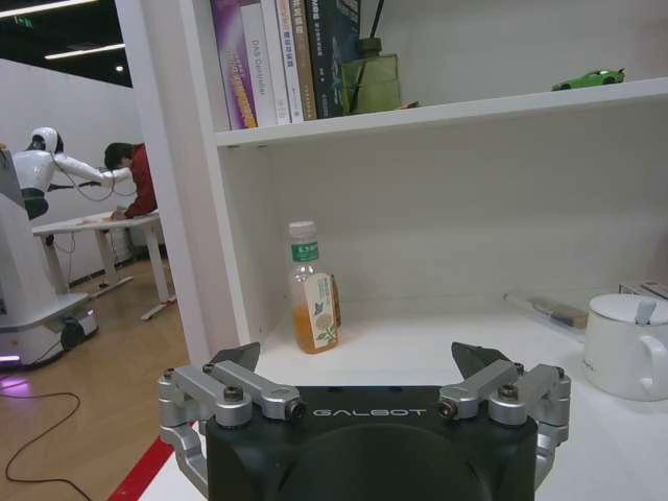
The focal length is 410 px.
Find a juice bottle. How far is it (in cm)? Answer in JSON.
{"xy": [311, 286], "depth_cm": 61.5}
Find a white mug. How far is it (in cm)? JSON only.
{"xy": [624, 362], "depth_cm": 44.5}
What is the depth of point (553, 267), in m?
0.775
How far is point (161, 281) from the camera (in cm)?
325.4
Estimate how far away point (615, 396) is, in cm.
46.1
